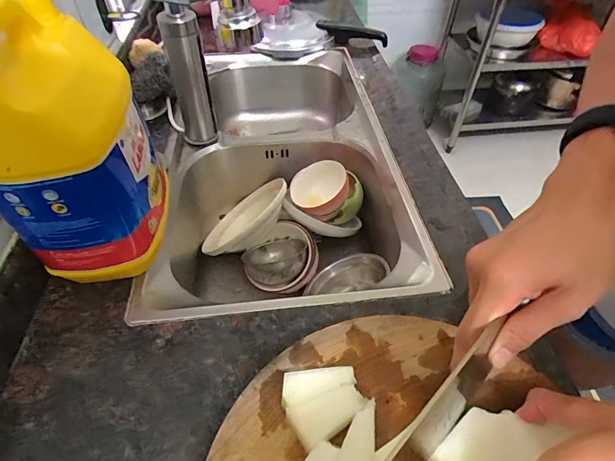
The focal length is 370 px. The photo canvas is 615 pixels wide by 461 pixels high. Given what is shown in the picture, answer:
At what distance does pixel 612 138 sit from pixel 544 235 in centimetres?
9.7

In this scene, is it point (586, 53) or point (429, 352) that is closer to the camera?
point (429, 352)

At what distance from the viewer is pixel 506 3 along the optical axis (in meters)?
1.556

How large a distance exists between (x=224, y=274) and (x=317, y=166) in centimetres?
26.9

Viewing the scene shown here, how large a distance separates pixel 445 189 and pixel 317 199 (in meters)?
0.230

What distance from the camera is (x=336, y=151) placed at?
0.715 meters

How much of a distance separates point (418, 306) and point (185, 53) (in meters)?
0.503

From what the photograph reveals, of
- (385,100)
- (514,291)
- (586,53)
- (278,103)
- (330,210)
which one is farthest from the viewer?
(586,53)

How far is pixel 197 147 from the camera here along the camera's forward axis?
2.231ft

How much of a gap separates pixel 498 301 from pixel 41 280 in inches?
18.65

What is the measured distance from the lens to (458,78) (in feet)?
6.654

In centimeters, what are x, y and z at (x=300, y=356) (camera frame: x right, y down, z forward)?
(-0.7, 12.1, 35.7)

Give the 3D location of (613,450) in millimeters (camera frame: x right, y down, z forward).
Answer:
(181, 130, 220)

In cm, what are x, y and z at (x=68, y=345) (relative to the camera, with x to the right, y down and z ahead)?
(-26.5, 12.8, 41.1)

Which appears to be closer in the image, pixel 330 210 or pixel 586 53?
pixel 330 210

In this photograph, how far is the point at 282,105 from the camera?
102.2 cm

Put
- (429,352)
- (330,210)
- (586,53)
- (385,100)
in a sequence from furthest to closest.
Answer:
(586,53), (385,100), (330,210), (429,352)

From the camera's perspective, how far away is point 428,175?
60.3cm

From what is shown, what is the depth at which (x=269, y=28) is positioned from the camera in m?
0.977

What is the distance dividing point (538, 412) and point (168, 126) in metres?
0.701

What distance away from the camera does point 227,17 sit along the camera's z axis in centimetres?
40.8

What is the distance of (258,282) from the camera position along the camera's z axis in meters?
0.635
